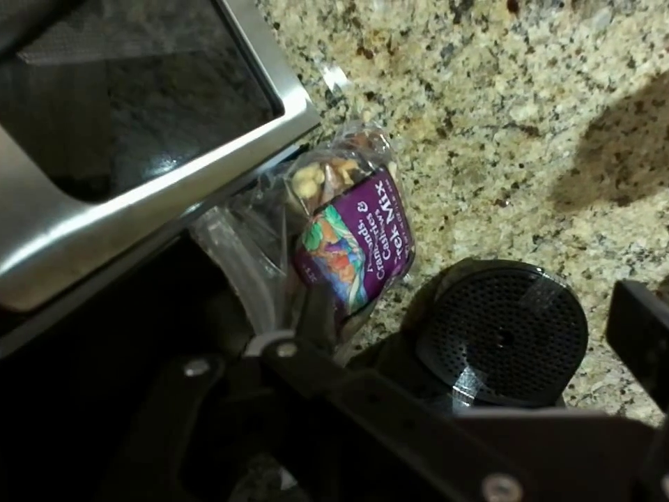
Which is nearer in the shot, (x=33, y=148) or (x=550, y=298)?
(x=33, y=148)

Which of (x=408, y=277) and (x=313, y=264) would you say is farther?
(x=408, y=277)

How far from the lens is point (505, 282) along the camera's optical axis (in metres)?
0.360

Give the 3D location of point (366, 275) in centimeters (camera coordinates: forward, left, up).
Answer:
(31.1, -2.0, -1.5)

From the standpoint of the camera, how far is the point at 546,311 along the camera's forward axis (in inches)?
14.18

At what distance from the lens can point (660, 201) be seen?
34.3cm

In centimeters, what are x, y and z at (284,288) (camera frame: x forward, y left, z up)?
(25.2, 2.4, -1.9)

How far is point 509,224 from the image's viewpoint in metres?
0.375

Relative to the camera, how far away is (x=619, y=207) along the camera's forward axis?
1.154ft

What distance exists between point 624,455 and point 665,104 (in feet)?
1.045

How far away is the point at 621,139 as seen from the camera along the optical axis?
13.13 inches

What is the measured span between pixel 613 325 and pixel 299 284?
0.536 feet

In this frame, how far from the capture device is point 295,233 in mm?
275

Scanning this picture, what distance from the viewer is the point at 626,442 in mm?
85

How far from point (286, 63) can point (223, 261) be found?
16.9 centimetres

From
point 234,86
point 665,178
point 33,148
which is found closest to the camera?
point 33,148

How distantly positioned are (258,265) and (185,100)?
7.7cm

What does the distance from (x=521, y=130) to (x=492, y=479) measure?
321 millimetres

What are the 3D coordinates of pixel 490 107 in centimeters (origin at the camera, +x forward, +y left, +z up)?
(34.6, -10.8, 9.9)

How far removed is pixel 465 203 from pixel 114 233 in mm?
277

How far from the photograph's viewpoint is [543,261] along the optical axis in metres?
0.380

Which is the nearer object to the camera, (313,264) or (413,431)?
(413,431)

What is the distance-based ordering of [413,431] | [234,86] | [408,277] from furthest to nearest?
[408,277], [234,86], [413,431]
